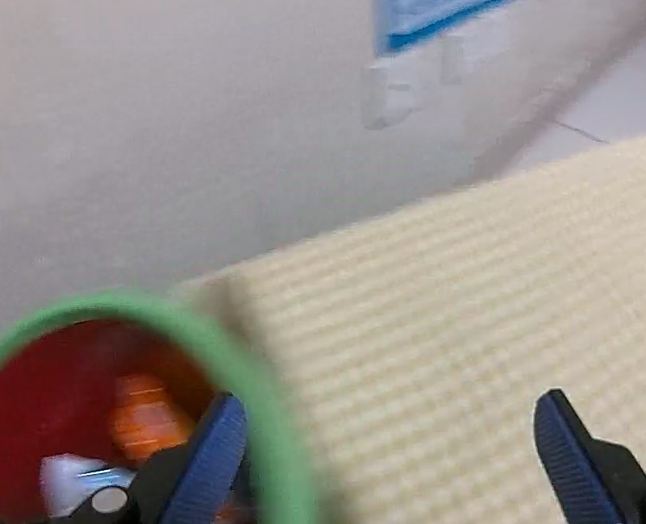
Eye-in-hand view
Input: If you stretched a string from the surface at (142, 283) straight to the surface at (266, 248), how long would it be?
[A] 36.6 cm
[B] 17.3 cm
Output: [B] 17.3 cm
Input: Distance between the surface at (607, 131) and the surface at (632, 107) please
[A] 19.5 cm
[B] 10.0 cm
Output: [A] 19.5 cm
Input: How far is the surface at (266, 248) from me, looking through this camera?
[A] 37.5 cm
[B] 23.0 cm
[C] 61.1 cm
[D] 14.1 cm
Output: [C] 61.1 cm
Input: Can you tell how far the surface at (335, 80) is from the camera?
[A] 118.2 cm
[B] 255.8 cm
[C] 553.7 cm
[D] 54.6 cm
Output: [D] 54.6 cm
